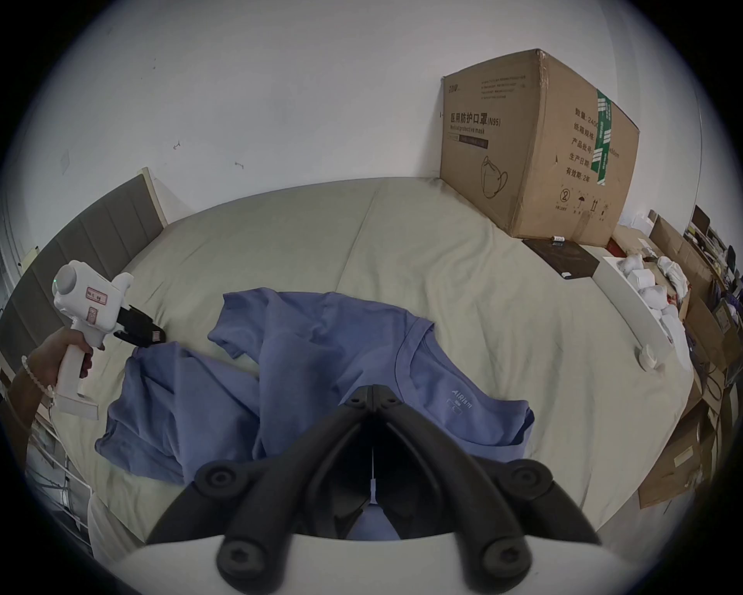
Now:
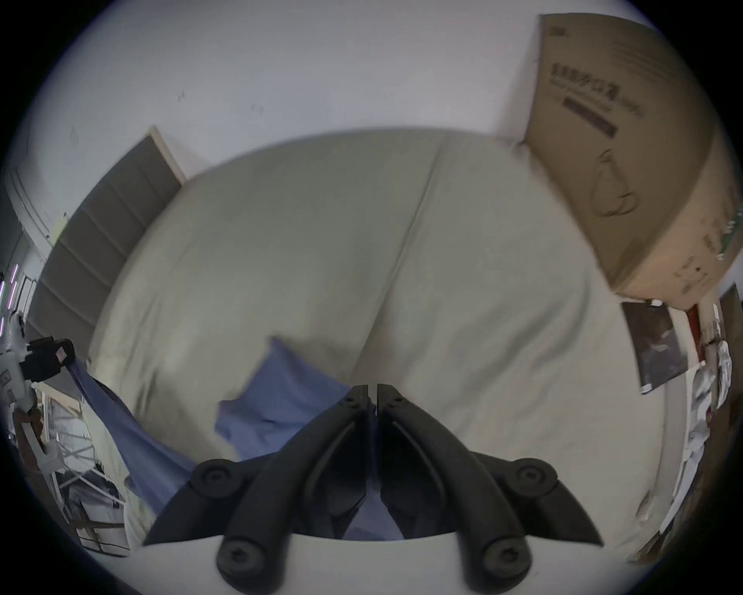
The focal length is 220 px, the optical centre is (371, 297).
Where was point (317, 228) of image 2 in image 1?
[300, 230]
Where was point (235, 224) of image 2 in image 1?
[232, 237]
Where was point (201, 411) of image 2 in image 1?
[209, 340]
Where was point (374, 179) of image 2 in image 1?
[334, 206]
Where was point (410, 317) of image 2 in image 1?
[369, 256]
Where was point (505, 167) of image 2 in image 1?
[423, 191]
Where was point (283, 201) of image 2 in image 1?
[270, 222]
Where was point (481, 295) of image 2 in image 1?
[411, 243]
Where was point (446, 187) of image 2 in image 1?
[382, 204]
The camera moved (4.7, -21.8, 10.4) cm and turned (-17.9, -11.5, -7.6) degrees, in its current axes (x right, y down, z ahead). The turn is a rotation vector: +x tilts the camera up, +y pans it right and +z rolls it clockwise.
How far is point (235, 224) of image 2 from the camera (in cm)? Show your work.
Same point in image 1: (232, 237)
Lens distortion: too large to triangulate
Estimated depth ≈ 40.8 cm
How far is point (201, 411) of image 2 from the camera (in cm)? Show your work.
Same point in image 1: (209, 340)
Lens distortion: too large to triangulate
Estimated depth ≈ 22.1 cm
